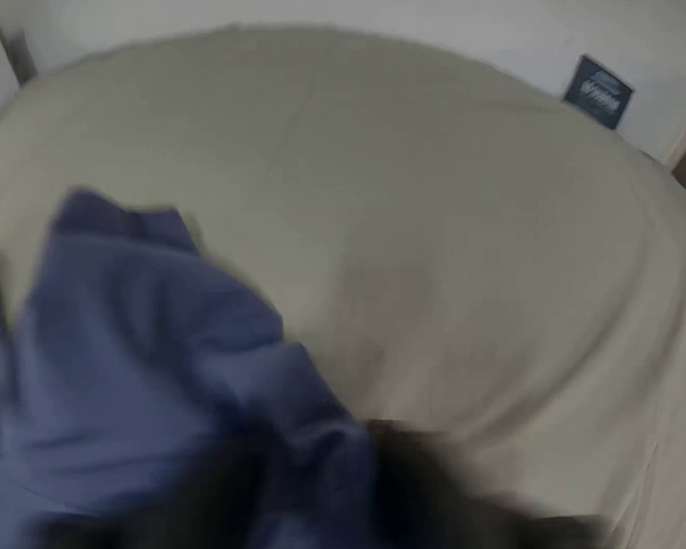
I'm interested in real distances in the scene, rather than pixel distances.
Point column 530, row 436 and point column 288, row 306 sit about 13 cm from each other.
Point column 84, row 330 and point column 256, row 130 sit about 19 cm from each other.
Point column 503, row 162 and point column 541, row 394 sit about 19 cm from each other.
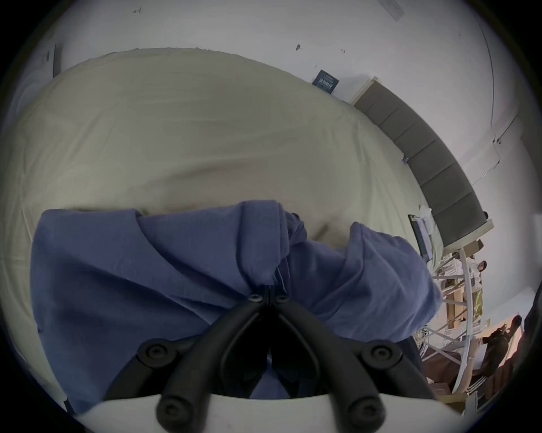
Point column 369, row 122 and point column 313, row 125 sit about 76 cm from each other.
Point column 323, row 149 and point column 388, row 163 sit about 45 cm from each other.
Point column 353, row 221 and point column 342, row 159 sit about 15 cm from each other.
